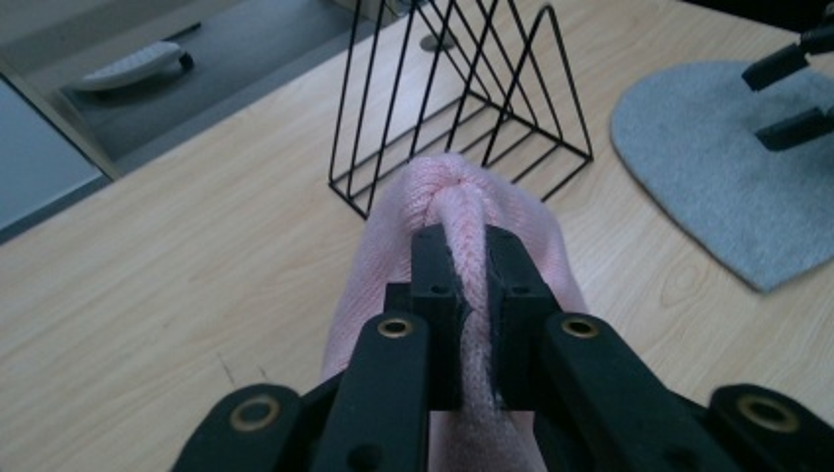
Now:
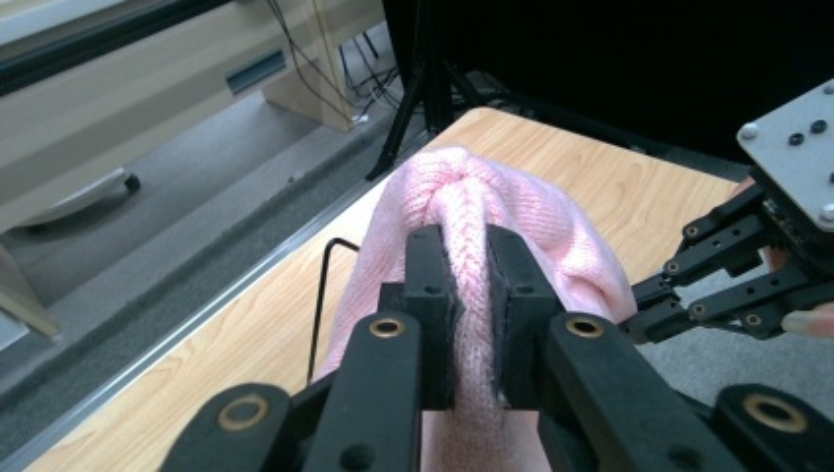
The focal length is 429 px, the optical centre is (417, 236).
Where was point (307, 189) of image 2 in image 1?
hidden
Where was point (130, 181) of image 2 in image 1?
[184, 59]
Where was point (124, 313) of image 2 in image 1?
hidden
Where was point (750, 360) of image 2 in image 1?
[706, 135]
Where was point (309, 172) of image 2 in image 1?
hidden
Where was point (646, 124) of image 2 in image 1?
hidden
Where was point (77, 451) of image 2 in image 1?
[166, 168]
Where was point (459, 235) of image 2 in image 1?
moved
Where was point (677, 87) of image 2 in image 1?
out of view
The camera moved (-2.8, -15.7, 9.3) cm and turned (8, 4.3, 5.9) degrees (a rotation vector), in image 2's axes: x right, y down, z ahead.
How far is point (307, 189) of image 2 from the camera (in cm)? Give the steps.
In image 1: hidden, so can't triangulate
Estimated depth ~ 148.2 cm
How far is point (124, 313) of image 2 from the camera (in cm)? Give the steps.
In image 1: hidden, so can't triangulate
Estimated depth ~ 120.2 cm
